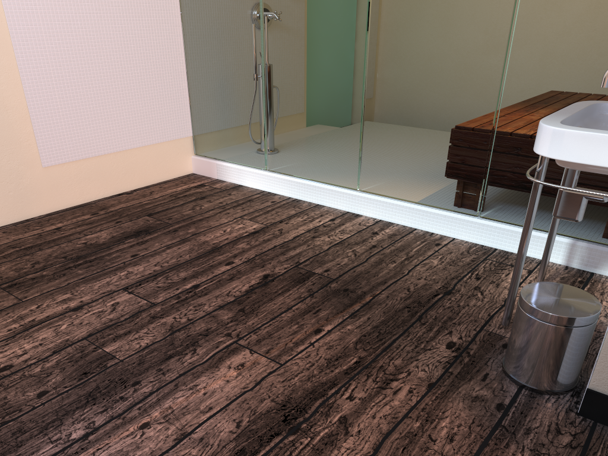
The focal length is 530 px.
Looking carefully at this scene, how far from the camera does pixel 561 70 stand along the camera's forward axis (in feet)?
6.97

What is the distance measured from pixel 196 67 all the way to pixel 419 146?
162 cm

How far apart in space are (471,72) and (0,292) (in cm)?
220

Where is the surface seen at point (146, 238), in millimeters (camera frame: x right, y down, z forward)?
(-789, -50, 2632)

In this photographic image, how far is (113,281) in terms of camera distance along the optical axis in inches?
87.3

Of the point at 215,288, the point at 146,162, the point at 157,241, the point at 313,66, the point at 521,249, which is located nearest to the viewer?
the point at 521,249

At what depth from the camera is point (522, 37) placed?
7.13 feet

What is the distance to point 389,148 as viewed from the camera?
2726mm

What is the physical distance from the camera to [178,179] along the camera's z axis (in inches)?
142

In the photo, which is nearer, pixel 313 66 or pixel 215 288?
pixel 215 288

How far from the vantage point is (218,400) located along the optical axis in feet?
5.08

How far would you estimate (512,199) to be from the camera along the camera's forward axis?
7.98ft

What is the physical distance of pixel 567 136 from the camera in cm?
139

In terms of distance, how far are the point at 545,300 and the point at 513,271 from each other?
24 cm

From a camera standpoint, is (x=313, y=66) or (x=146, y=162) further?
(x=146, y=162)

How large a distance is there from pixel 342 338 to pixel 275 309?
0.31 meters

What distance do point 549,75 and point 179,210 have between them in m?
1.99

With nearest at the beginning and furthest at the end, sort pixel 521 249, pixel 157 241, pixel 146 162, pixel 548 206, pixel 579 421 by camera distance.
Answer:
1. pixel 579 421
2. pixel 521 249
3. pixel 548 206
4. pixel 157 241
5. pixel 146 162

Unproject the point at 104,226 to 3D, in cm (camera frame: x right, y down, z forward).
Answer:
(-105, -12, 278)

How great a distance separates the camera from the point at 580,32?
6.70ft

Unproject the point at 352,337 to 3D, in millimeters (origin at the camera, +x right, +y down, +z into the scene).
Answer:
(170, 310, 1843)

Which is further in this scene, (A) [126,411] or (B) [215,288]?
(B) [215,288]

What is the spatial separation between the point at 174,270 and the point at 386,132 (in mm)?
1272
